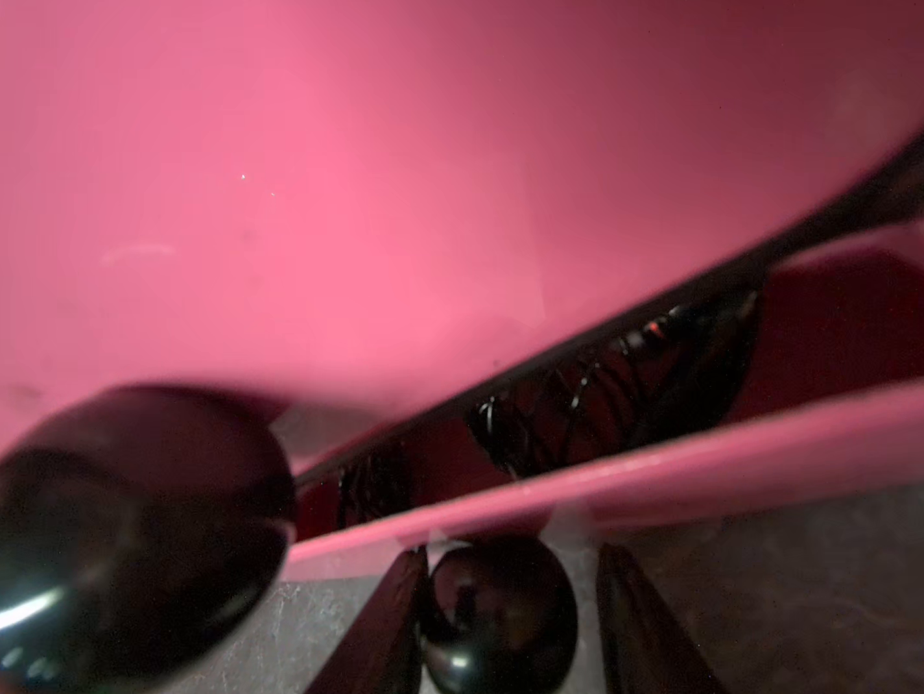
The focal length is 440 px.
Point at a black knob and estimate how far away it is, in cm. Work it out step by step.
Position in the image: (122, 540)
Edge pixels: (21, 441), (212, 646)
Size in the image = √((212 - 21)² + (646 - 441)²) = 280 px
Physical size ≈ 2.7 cm
Distance from the camera = focal length · physical size / size in the image = 440 · 2.7 / 280 = 4.2 cm
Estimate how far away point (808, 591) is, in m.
0.082
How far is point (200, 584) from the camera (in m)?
0.044
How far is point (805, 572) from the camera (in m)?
0.083
